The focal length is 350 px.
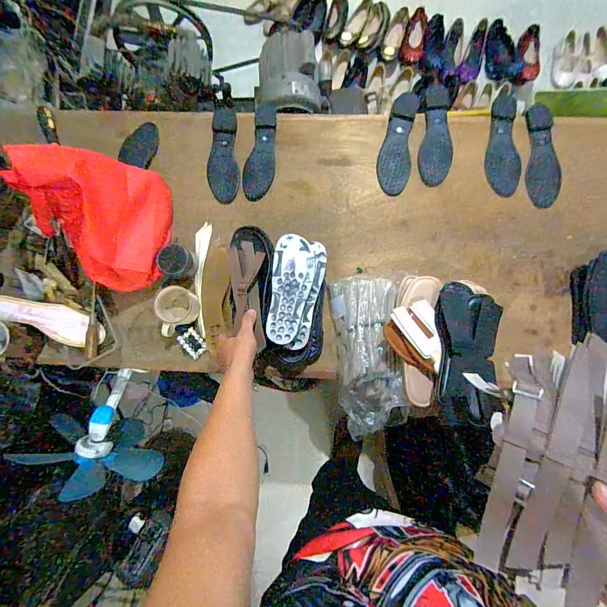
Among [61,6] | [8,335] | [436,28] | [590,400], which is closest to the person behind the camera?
[590,400]

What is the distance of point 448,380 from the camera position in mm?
617

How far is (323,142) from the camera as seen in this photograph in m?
0.867

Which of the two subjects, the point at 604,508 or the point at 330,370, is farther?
the point at 330,370

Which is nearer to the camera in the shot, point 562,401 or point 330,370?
point 562,401

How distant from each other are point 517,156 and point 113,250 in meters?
0.936

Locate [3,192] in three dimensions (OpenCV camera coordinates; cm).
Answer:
(-68.9, -25.4, 81.6)

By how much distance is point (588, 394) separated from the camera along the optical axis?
0.416 m

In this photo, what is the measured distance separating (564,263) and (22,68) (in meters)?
1.709

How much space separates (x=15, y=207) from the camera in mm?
816

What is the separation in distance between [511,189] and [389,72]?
3.449 ft

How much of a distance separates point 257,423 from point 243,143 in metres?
1.027

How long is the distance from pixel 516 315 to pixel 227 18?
185.4 centimetres

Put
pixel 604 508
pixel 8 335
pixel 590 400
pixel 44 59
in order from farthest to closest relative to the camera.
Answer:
pixel 44 59
pixel 8 335
pixel 590 400
pixel 604 508

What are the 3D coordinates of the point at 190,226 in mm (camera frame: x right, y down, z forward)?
(-266, -181, 832)

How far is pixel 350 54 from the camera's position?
5.091 ft

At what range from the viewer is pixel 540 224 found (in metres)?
0.806

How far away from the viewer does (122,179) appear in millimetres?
732

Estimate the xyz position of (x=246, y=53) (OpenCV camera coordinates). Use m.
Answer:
(-0.285, -1.249, 1.779)

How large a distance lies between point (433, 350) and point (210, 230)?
0.564 m

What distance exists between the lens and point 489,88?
1528 mm

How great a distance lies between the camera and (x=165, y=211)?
0.815 meters

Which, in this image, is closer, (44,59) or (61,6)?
(44,59)
